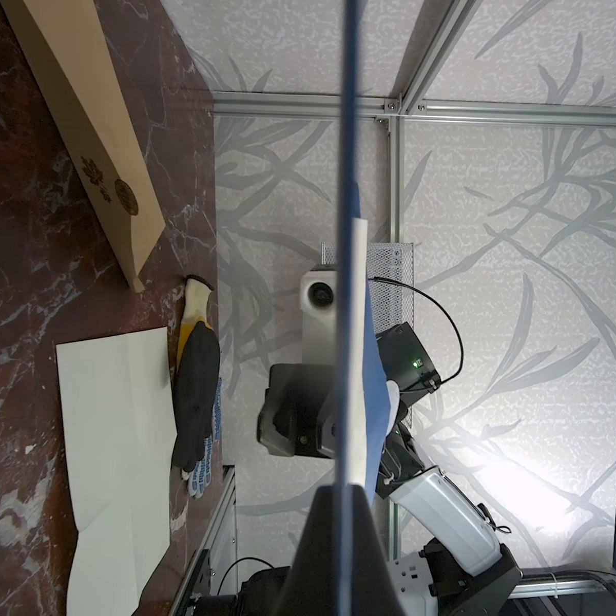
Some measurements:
Where should a robot be, right or left of the paper at column 115, row 388, to pull it away from the side edge of the picture it's nearest?
right
Would cropping away the left half of this picture keep the part of the paper at column 115, row 388 in view?
no
